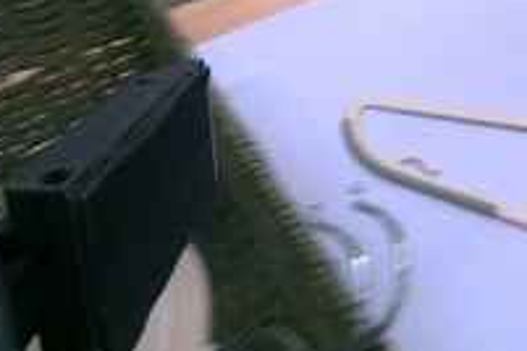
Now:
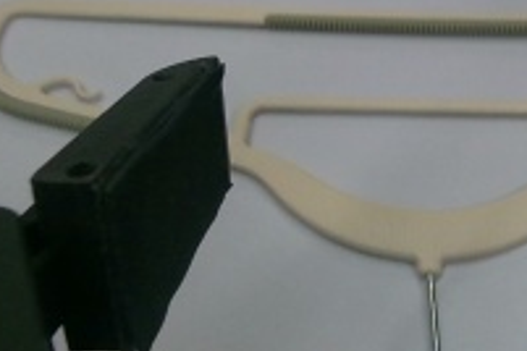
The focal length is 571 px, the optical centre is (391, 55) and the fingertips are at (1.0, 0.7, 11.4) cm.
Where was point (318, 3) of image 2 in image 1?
out of view
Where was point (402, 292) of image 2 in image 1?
out of view
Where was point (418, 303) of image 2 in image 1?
out of view
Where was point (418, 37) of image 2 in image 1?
out of view
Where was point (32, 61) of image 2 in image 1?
[386, 141]
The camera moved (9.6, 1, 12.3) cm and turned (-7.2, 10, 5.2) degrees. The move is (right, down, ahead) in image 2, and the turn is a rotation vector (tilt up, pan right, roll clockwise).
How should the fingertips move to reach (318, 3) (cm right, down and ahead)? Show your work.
Match in image 1: out of view, so can't triangulate
Estimated depth ≈ 29.1 cm
Right of the camera = (x − centre x) × depth ÷ focal length = (318 − 391) × 29.1 ÷ 571 = -3.7 cm
Down from the camera = (y − centre y) × depth ÷ focal length = (3 − 55) × 29.1 ÷ 571 = -2.7 cm
Offset = (right, down, depth) − fingertips = (-3.7, -2.7, 29.1) − (1.0, 0.7, 11.4) = (-4.7, -3.4, 17.7) cm
Would the fingertips close on that exact spot? no
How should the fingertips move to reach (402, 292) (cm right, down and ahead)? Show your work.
Match in image 1: out of view, so can't triangulate
Estimated depth ≈ 19.1 cm
Right of the camera = (x − centre x) × depth ÷ focal length = (402 − 391) × 19.1 ÷ 571 = 0.4 cm
Down from the camera = (y − centre y) × depth ÷ focal length = (292 − 55) × 19.1 ÷ 571 = 7.9 cm
Offset = (right, down, depth) − fingertips = (0.4, 7.9, 19.1) − (1.0, 0.7, 11.4) = (-0.6, 7.2, 7.7) cm
Would the fingertips close on that exact spot? no
